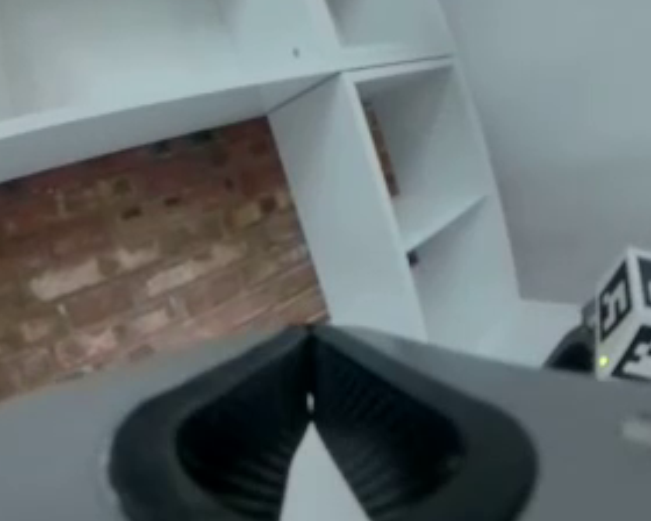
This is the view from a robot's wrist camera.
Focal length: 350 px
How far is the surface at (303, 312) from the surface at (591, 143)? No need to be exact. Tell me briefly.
Around 0.75 meters, point to point.
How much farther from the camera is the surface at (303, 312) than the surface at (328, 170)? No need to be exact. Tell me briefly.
Roughly 0.26 meters farther from the camera.
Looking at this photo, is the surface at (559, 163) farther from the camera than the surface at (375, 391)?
Yes
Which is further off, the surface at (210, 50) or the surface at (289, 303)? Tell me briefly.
The surface at (289, 303) is further.
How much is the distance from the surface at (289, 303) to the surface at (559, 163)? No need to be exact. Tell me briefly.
About 0.70 meters.
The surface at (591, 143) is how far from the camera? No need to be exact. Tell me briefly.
Roughly 0.67 meters from the viewpoint.
